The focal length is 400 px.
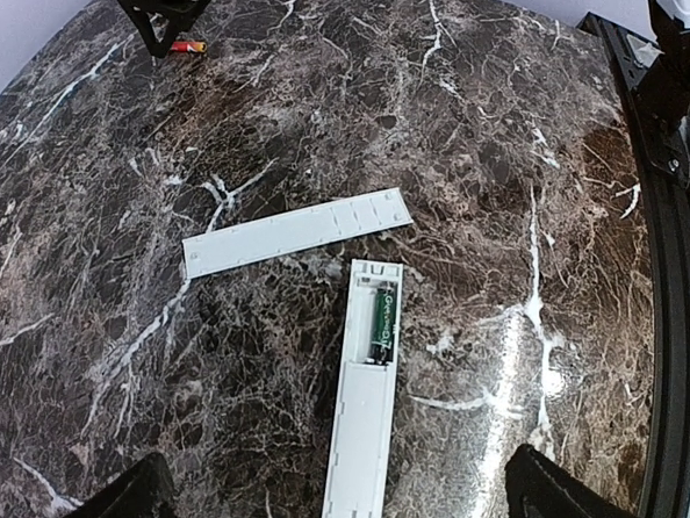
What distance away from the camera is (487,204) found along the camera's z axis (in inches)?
10.71

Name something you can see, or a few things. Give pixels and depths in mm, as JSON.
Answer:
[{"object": "cover strip", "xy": [299, 232], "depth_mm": 253}, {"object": "remote control", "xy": [365, 427], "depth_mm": 185}]

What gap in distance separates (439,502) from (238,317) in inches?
6.26

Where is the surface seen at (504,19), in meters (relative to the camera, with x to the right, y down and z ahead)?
(0.193, -0.287, 0.392)

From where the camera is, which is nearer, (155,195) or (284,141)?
(155,195)

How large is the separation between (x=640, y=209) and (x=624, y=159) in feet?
0.18

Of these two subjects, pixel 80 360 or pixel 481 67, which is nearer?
pixel 80 360

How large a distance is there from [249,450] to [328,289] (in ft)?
0.34

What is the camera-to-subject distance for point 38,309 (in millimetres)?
223

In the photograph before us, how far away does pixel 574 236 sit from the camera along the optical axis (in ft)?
0.87

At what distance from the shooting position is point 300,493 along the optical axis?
18.9 cm

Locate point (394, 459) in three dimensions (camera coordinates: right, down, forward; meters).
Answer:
(0.028, 0.110, 0.199)

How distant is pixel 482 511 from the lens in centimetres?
18.6

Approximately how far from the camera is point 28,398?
19.6cm

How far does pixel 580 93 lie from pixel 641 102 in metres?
0.08

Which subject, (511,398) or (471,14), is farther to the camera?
(471,14)

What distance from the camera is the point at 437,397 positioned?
8.44 inches

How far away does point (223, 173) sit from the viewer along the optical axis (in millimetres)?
275
